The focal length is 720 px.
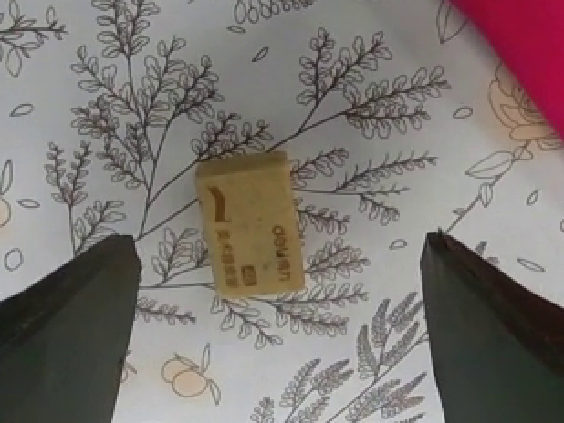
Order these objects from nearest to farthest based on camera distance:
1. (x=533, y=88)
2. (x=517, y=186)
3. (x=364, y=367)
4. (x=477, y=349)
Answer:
(x=477, y=349) < (x=533, y=88) < (x=517, y=186) < (x=364, y=367)

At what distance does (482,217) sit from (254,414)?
0.083 metres

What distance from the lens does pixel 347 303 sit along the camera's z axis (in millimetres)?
192

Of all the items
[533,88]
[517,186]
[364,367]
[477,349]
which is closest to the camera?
[477,349]

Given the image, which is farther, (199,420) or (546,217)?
(199,420)

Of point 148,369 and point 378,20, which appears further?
point 148,369

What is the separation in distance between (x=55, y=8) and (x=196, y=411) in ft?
0.375

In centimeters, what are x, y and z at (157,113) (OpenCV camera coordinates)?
(-3.0, -2.3, 17.0)

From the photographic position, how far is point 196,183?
0.165 meters

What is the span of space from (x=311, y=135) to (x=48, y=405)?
0.096 meters

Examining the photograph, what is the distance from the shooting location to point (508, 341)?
93 millimetres

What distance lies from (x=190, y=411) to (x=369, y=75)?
0.105 m

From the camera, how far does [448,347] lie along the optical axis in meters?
0.127

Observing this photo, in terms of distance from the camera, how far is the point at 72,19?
160 mm

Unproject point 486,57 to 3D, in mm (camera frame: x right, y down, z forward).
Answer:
(48, -37, 167)

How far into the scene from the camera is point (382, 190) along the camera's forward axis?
0.179m

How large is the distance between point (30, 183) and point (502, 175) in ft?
0.384

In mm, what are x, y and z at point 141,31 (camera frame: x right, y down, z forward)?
(-32, -41, 162)

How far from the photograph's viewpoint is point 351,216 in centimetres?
18.2

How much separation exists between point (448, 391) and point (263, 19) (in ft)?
0.292

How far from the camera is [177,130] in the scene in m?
0.172

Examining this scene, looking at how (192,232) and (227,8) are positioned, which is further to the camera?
(192,232)

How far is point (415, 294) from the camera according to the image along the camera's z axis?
0.191m
